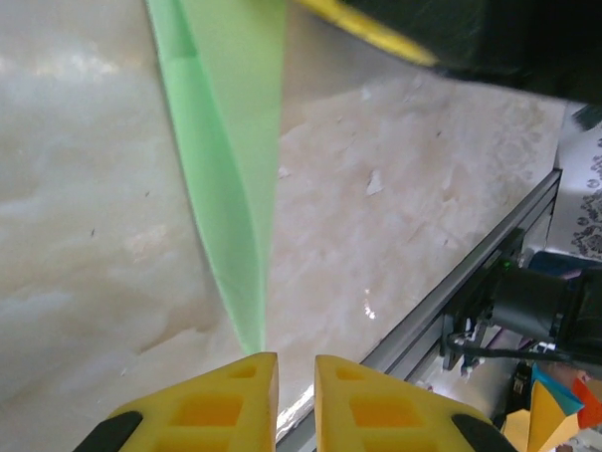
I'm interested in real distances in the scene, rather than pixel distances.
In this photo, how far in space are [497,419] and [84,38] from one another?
78.9cm

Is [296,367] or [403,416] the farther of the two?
[296,367]

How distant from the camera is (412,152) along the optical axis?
0.210 meters

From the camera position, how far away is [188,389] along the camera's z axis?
7.1 centimetres

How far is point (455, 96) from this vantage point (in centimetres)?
23.5

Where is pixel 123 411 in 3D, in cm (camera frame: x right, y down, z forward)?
(-3.0, 3.1, 6.4)

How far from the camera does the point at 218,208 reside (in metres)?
0.120

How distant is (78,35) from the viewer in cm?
8.1

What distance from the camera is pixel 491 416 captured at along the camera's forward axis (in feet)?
2.081

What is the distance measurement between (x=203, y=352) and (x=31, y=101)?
88 mm

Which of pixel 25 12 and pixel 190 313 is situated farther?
pixel 190 313

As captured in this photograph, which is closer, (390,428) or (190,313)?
(390,428)

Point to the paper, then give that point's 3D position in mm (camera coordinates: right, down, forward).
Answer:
[232,137], at (-21, -27, 118)

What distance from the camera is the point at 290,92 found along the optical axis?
0.433 ft

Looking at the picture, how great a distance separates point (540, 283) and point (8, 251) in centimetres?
38.9

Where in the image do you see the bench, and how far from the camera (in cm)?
(83, 238), 9.1 cm

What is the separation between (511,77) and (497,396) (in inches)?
26.26

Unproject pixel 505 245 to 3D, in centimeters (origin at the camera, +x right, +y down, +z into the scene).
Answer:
(21.4, 2.0, 41.0)

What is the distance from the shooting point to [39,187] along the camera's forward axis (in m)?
0.082
